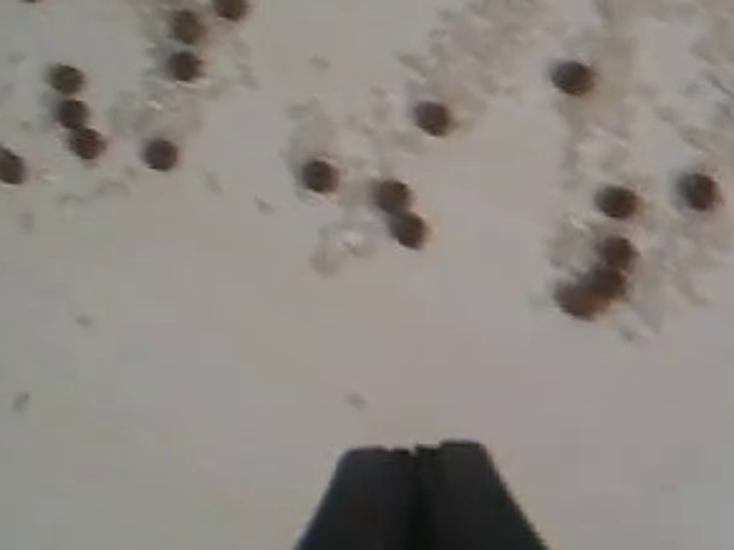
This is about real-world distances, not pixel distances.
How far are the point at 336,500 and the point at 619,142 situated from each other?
197 mm

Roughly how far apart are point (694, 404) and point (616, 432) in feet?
0.062

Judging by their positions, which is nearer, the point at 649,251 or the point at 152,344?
the point at 649,251

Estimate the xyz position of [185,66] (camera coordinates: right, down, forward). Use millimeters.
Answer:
(-46, -52, 312)

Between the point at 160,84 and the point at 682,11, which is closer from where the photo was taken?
the point at 682,11

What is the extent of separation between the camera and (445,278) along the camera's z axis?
0.973 feet

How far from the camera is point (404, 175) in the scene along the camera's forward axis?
0.980 ft

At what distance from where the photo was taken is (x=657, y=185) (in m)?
0.285

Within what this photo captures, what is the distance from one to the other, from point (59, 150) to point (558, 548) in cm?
15.8

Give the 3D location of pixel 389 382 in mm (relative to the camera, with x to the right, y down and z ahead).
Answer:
(5, 26, 300)

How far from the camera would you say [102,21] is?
0.317 meters

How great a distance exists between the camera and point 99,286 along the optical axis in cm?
31.8

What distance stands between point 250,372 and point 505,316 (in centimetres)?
6.5

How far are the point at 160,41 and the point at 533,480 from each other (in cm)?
14.2

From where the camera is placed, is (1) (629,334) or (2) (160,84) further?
(2) (160,84)

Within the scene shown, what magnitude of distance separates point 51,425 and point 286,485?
0.208ft

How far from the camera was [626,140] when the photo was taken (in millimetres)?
286

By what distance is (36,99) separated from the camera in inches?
12.66

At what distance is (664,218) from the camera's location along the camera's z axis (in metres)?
0.284

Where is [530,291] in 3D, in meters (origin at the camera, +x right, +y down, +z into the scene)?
(0.039, 0.004, 0.292)

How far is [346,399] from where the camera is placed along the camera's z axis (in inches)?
11.91
